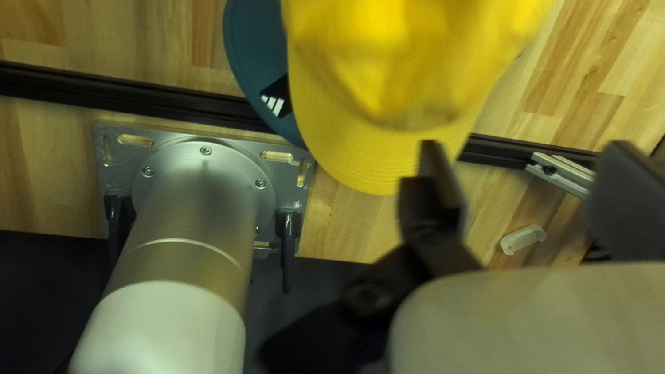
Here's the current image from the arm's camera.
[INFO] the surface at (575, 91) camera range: 40 centimetres
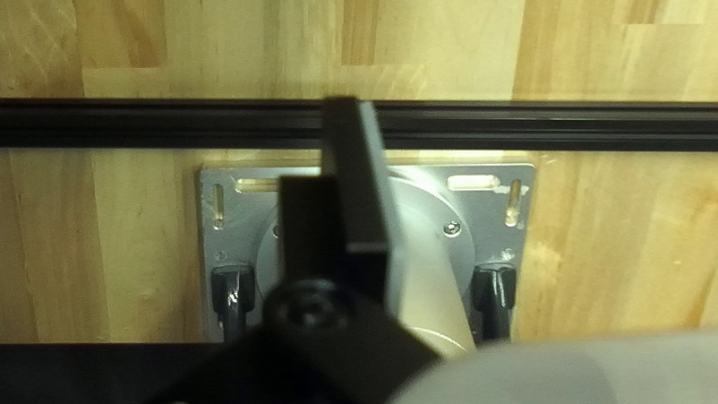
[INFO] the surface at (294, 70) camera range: 50 centimetres
